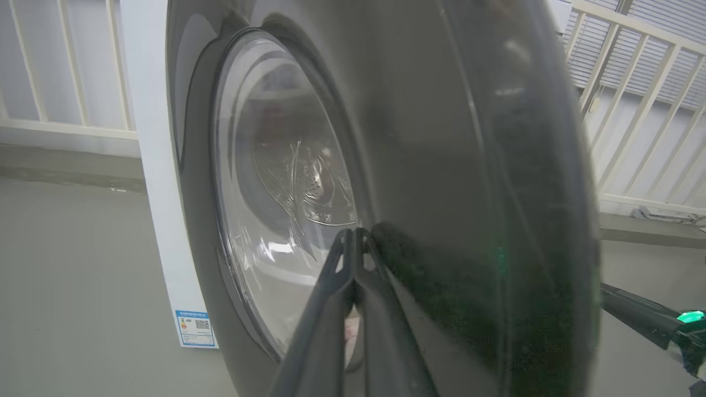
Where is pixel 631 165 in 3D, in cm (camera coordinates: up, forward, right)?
(12.9, 133.1, 144.1)

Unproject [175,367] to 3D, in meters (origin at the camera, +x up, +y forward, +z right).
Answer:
(-0.389, 0.571, -0.385)

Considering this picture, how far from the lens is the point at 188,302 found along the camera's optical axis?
53.4 centimetres

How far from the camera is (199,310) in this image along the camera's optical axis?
54.1cm

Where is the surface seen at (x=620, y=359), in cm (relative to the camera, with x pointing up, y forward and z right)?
(-48.8, 72.3, 76.9)

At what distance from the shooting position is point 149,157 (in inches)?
15.90

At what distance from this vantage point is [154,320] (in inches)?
26.14

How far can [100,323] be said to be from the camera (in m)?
0.629

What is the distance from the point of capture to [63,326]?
1.975ft

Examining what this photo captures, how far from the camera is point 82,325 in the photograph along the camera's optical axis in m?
0.618

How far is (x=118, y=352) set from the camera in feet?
1.894

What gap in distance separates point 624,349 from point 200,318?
1.165 metres

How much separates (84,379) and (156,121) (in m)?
0.575

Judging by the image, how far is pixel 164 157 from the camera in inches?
15.91
